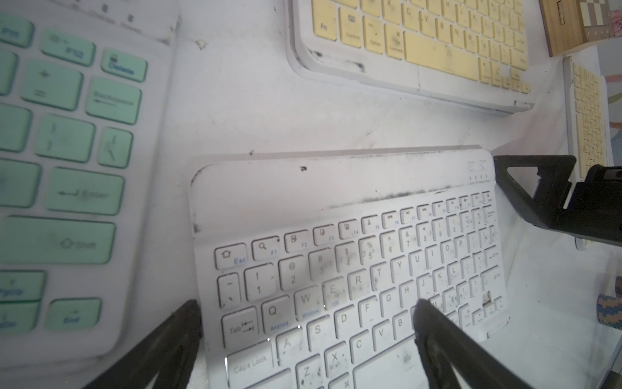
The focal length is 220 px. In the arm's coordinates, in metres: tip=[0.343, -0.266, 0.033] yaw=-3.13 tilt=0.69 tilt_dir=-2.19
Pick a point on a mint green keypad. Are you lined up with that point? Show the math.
Mint green keypad: at (63, 135)
Where the gripper would land if lowered straight down: (297, 301)
Gap right in the picture ≈ -0.089 m
Gap up in the picture ≈ 0.068 m
Picture right, in the arm's axes = (cos(yaw), sin(yaw)) = (cos(-3.13), sin(-3.13)) = (-1.000, -0.012)
Picture up, in the arm's axes = (-sin(yaw), cos(yaw)) = (0.012, -1.000)
Move = gap right * picture right + gap up * picture up = -0.089 * (-1.000, -0.012) + 0.068 * (0.012, -1.000) = (0.090, -0.067) m
New position = tip + move = (0.343, -0.266) + (0.090, -0.067) = (0.433, -0.333) m
Length of the move = sqrt(0.090^2 + (-0.067)^2) = 0.112 m
Lined up (within 0.02 m)? 0.112 >= 0.02, so no
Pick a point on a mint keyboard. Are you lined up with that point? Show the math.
Mint keyboard: at (83, 84)
Where the gripper would land if lowered straight down: (297, 301)
Gap right in the picture ≈ -0.084 m
Gap up in the picture ≈ 0.087 m
Picture right, in the arm's axes = (cos(yaw), sin(yaw)) = (cos(-3.13), sin(-3.13)) = (-1.000, -0.012)
Picture up, in the arm's axes = (-sin(yaw), cos(yaw)) = (0.012, -1.000)
Move = gap right * picture right + gap up * picture up = -0.084 * (-1.000, -0.012) + 0.087 * (0.012, -1.000) = (0.085, -0.086) m
New position = tip + move = (0.343, -0.266) + (0.085, -0.086) = (0.428, -0.352) m
Length of the move = sqrt(0.085^2 + (-0.086)^2) = 0.121 m
Lined up (within 0.02 m)? 0.121 >= 0.02, so no
